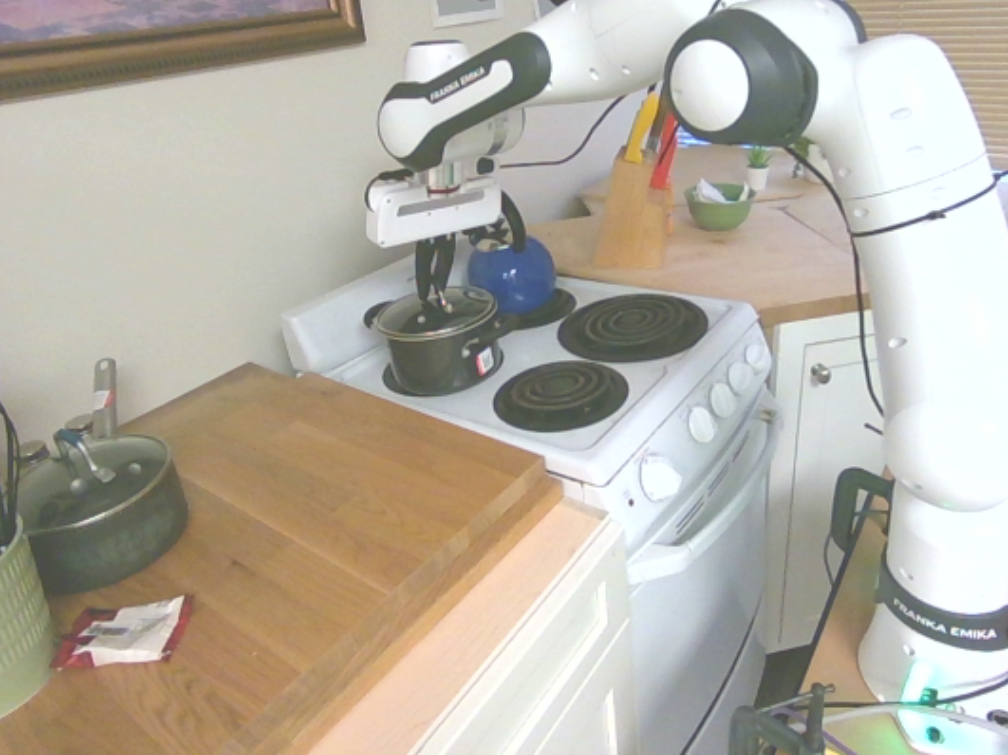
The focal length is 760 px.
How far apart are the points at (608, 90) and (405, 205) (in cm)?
35.9
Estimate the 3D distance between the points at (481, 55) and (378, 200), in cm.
28.0
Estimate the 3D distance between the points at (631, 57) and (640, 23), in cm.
3.4
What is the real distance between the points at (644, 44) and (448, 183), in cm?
38.5
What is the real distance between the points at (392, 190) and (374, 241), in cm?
7.0
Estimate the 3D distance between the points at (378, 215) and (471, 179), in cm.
13.5
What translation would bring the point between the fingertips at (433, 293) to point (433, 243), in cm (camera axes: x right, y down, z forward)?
0.7, -6.7, -4.7
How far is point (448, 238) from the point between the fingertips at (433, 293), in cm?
8.7
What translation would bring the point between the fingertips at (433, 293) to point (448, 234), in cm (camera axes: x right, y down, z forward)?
2.7, -8.1, -3.6
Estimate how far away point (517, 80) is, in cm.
72.9
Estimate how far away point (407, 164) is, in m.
0.849
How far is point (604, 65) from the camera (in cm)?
70.7
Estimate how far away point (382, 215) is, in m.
0.965
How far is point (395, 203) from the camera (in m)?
0.972
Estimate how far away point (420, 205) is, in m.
1.001
